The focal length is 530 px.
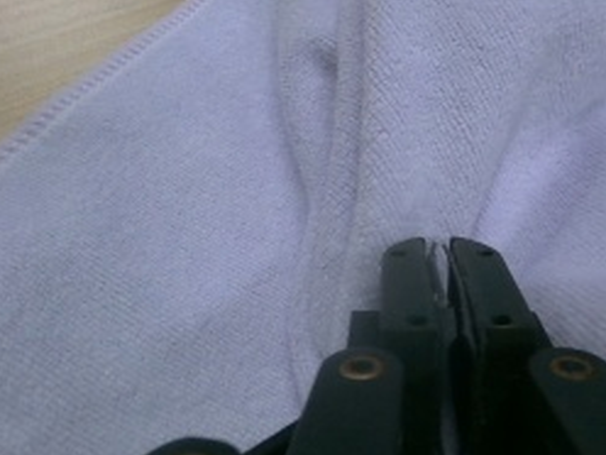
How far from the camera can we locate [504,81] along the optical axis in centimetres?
13.1

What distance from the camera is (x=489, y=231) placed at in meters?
0.13

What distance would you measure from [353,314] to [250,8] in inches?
5.01

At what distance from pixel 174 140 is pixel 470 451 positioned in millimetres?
105

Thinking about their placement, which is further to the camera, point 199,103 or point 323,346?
point 199,103

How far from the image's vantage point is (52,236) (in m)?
0.14

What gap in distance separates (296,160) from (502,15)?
66 millimetres

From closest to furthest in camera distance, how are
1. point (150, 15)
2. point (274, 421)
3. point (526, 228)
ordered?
1. point (274, 421)
2. point (526, 228)
3. point (150, 15)

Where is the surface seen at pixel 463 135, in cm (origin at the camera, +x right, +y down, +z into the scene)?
(3.8, -2.2, 12.4)

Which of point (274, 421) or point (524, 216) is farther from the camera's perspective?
point (524, 216)

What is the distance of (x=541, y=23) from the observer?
0.450 feet

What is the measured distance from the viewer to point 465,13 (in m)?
0.13

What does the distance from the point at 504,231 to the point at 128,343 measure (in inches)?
3.64

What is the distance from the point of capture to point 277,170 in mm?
146

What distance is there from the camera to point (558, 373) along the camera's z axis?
6.3cm

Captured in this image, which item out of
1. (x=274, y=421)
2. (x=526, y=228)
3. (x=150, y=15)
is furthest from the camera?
(x=150, y=15)

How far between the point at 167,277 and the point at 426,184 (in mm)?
60

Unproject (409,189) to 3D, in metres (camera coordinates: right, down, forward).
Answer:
(0.024, -0.008, 0.115)

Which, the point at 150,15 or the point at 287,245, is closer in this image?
the point at 287,245

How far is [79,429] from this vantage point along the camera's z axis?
3.91 inches

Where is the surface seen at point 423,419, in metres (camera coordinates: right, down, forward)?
(0.018, 0.028, 0.074)

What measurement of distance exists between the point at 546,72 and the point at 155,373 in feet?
0.41

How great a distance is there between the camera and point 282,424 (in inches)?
4.04
